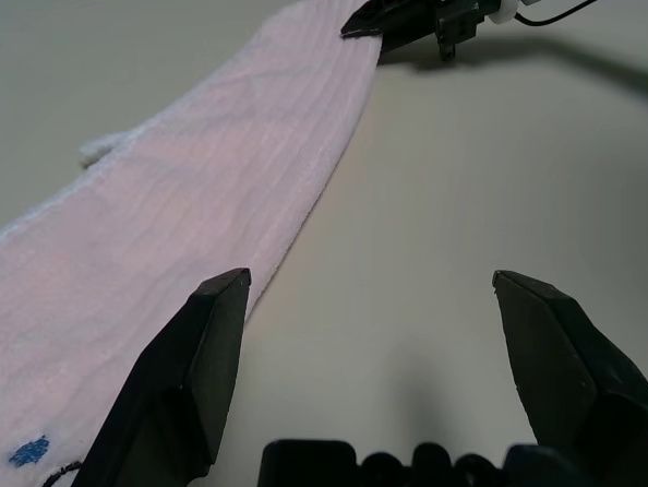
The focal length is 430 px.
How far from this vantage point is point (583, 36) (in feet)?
1.418

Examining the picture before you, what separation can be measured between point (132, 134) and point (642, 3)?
22.88 inches

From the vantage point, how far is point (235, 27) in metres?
0.404

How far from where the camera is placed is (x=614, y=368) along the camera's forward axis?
0.076 metres

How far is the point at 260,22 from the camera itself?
16.33 inches

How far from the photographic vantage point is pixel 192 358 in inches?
3.15

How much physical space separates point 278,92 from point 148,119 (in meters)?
0.090

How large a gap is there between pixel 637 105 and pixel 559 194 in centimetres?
15.8

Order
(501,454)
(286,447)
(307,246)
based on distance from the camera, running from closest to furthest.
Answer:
(286,447), (501,454), (307,246)

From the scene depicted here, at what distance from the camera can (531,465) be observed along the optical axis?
61 mm

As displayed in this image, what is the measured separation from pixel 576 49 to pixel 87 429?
0.488 metres

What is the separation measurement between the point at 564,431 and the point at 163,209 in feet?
0.644

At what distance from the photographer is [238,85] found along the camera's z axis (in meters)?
0.310

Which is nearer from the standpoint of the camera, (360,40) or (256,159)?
(256,159)

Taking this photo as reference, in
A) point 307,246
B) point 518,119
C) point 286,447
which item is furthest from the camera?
point 518,119

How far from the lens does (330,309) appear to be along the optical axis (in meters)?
0.201

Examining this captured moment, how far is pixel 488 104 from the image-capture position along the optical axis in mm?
331

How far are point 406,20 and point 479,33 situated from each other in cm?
12.1

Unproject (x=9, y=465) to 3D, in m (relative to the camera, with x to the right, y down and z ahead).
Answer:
(-0.106, 0.075, 0.147)

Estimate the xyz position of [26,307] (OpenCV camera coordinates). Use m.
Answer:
(-0.125, 0.027, 0.183)

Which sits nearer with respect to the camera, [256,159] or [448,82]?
[256,159]

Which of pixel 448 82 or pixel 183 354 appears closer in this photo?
pixel 183 354

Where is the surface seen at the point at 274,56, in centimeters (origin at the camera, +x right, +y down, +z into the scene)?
(-4.0, -15.1, 34.6)
